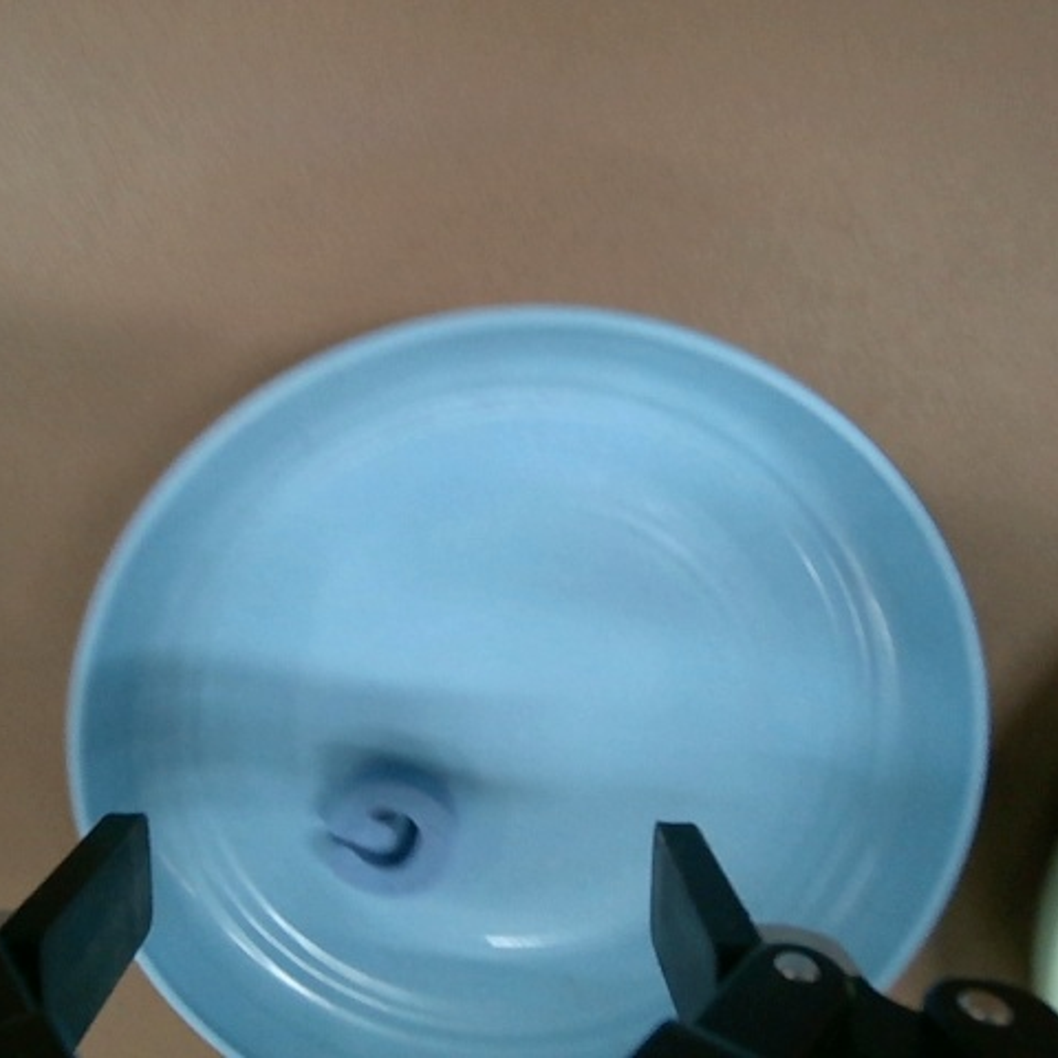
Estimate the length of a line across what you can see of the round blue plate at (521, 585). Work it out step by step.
Real size ≈ 19.0 cm
Edges: (73, 682), (981, 682)
Apparent size = 981 - 73 = 908 px
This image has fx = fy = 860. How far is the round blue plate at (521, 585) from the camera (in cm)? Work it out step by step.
Distance from the camera = focal length * real size / apparent size = 860 * 19.0 / 908 = 18.0 cm
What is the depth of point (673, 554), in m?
0.195
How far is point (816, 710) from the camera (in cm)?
20.2
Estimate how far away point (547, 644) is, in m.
0.201
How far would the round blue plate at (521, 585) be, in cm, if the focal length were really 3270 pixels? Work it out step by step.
Distance from the camera = focal length * real size / apparent size = 3270 * 19.0 / 908 = 68.4 cm
